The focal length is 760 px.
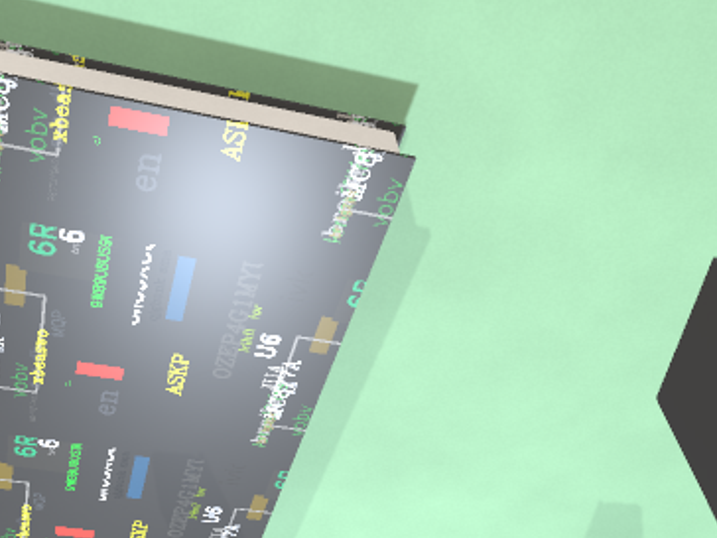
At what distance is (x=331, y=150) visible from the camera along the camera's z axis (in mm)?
134

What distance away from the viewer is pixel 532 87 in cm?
14.4

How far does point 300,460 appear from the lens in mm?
211

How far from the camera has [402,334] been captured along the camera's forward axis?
183 mm

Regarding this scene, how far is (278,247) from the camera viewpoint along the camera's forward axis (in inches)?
5.78

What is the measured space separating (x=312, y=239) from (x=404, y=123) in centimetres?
2.9

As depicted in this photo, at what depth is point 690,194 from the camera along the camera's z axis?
16.5cm

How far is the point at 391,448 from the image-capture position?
211 mm

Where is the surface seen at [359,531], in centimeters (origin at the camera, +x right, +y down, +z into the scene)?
(0.0, 7.8, 23.6)

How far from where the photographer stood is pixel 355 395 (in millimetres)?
196

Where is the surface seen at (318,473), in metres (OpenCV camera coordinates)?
(-0.012, 0.056, 0.216)

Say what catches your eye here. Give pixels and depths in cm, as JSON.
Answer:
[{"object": "book", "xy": [34, 257], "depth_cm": 14.2}]
